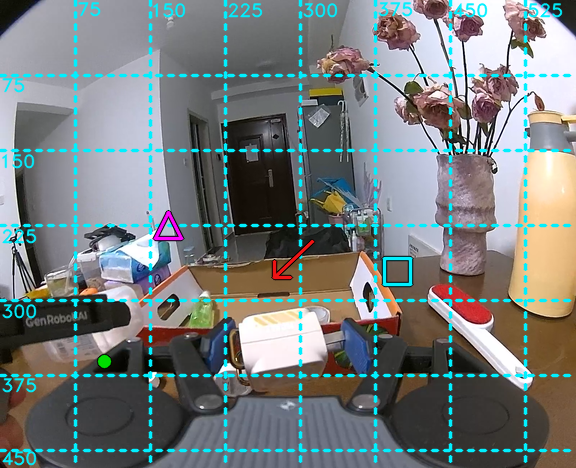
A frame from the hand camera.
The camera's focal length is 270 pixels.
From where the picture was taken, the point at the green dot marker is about 6.6 cm away.
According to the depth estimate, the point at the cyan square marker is 53.4 cm from the camera.
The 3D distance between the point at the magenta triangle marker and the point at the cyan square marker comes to 263.2 cm.
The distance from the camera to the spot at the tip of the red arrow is 48.3 cm.
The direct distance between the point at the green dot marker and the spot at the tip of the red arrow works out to 41.8 cm.
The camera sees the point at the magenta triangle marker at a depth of 264.7 cm.
